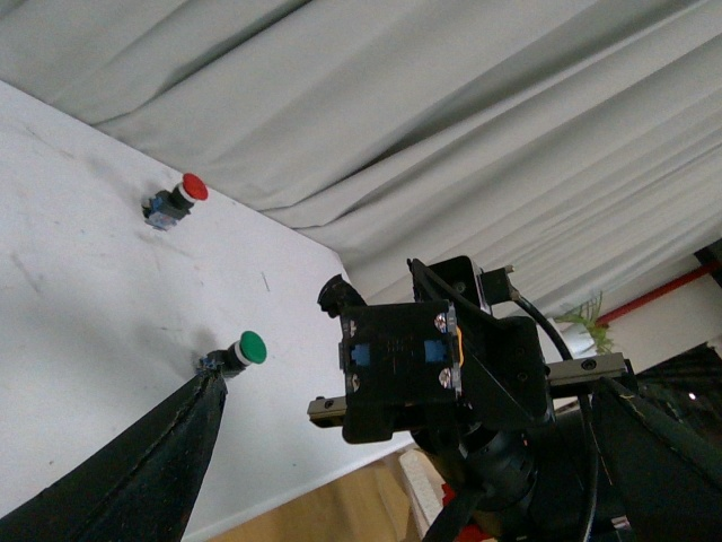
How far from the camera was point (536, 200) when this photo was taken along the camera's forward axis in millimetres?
1091

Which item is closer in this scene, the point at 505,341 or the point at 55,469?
the point at 505,341

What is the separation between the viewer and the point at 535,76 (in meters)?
0.725

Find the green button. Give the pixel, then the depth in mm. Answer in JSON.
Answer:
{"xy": [238, 352], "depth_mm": 470}

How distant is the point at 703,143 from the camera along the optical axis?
1160mm

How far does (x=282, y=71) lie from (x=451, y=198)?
1.771 ft

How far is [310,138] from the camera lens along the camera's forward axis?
67.5 cm

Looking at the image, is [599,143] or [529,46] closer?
[529,46]

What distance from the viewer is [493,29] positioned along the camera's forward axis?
60.1 cm

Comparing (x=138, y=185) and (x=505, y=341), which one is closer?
(x=505, y=341)

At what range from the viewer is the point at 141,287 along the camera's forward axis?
47.9 centimetres

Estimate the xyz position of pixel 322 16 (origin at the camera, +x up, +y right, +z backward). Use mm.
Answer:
(284, -42, -486)

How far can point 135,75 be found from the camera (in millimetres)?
483

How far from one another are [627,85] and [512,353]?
79.1 cm

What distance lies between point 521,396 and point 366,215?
29.47 inches

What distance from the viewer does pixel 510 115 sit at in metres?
0.784

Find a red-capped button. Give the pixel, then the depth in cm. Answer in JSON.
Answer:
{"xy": [176, 201], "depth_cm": 53.5}

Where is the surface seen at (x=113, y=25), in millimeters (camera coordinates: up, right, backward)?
(236, -231, -416)

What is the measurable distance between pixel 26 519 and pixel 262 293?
647 millimetres
